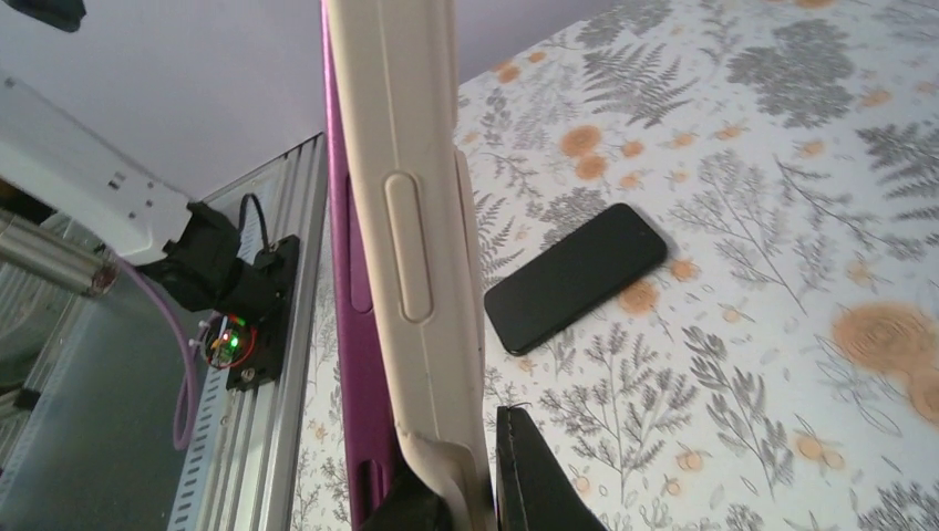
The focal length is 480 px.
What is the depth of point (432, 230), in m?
0.056
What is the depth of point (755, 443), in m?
0.273
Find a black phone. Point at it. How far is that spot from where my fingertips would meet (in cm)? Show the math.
Where the fingertips would meet: at (481, 438), depth ≈ 9.5 cm
Black phone: at (615, 249), depth ≈ 37.6 cm
Forward = object depth − fingertip depth = 37.6 − 9.5 = 28.1 cm
Right of the fingertips ≈ 11.1 cm
Down from the fingertips ≈ -5.0 cm
Total distance = √(forward² + right² + down²) = √(28.1² + 11.1² + (-5.0)²) = 30.6 cm
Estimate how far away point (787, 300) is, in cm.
30.4
